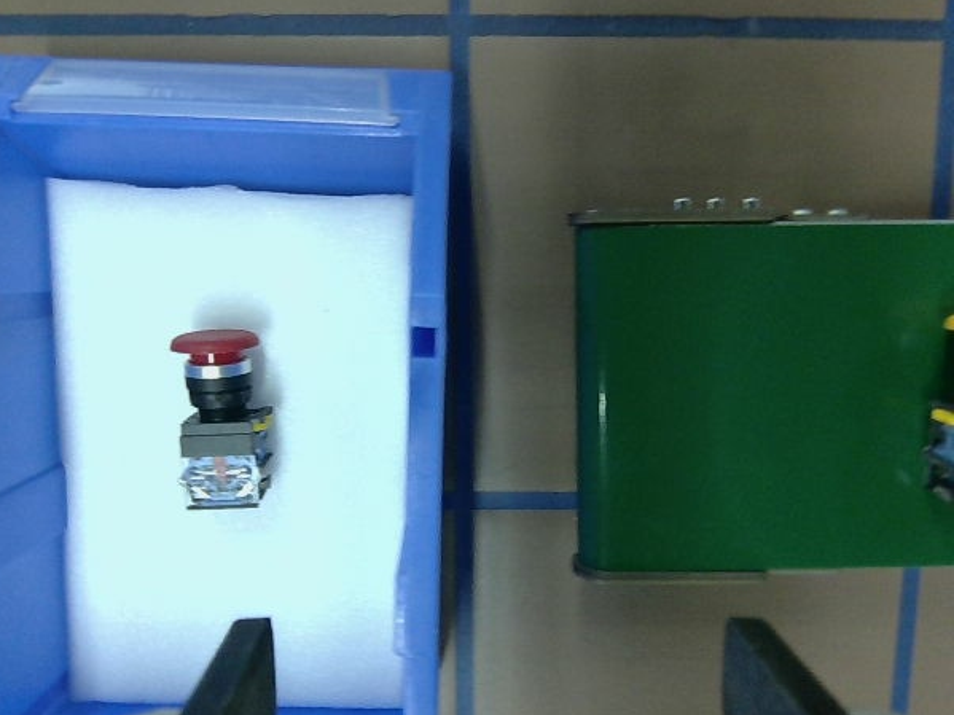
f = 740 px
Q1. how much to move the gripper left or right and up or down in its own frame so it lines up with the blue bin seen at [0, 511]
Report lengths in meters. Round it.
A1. To line the gripper up with the blue bin seen at [0, 511] in its own frame, it should move 0.21 meters to the left and 0.02 meters down.

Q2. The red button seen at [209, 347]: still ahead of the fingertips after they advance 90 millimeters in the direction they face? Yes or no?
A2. yes

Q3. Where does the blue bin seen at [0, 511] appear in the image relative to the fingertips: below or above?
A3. The blue bin seen at [0, 511] appears above the fingertips in the image.

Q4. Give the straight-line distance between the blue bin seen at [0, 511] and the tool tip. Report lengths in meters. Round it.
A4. I estimate 0.26 meters.

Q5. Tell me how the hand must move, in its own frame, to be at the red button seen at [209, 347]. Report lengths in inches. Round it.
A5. Go 5 inches to the left, 2 inches up and 7 inches forward.

